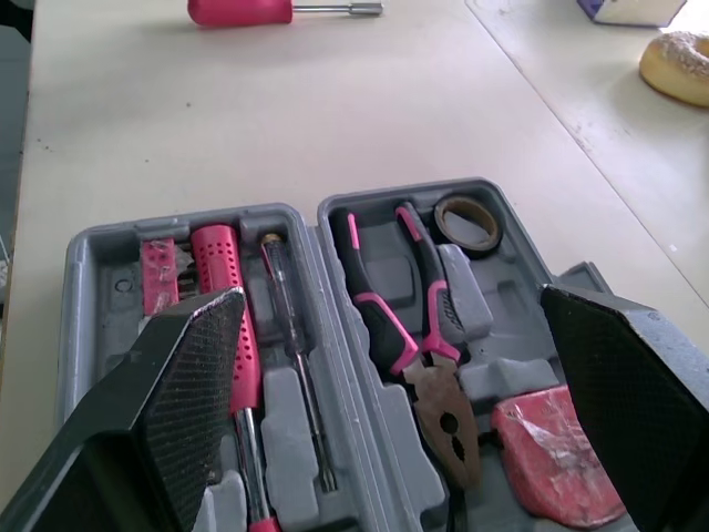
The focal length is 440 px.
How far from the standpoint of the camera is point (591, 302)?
8.0cm

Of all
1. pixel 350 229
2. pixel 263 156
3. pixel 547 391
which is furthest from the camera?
pixel 263 156

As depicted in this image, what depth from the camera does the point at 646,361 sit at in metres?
0.065

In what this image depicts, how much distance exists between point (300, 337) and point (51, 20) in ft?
1.130

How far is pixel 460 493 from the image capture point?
0.603 ft

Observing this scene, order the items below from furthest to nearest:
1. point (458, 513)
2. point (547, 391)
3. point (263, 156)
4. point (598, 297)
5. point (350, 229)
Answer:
point (263, 156) > point (350, 229) > point (547, 391) > point (458, 513) > point (598, 297)

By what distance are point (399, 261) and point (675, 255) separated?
0.193 m

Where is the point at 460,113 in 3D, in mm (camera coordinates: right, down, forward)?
(82, -121, 340)

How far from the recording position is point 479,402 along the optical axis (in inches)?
8.11

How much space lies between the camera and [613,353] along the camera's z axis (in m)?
0.073

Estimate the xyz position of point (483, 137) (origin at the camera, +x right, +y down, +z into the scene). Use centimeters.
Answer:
(9.7, -9.8, 32.7)

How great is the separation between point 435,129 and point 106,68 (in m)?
0.251

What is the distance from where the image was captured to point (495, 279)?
0.824ft

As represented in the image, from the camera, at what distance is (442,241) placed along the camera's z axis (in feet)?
0.851

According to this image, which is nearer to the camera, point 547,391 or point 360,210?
point 547,391

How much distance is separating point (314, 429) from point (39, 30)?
374 mm

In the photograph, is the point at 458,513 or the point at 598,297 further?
the point at 458,513

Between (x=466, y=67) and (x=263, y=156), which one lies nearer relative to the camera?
(x=263, y=156)

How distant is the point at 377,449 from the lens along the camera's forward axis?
0.596 feet

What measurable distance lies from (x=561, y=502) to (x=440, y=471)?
0.163 ft

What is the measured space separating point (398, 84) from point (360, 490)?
0.297 m

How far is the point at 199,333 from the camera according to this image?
0.077 m

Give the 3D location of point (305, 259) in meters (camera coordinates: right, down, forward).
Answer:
(-0.026, -0.004, 0.229)
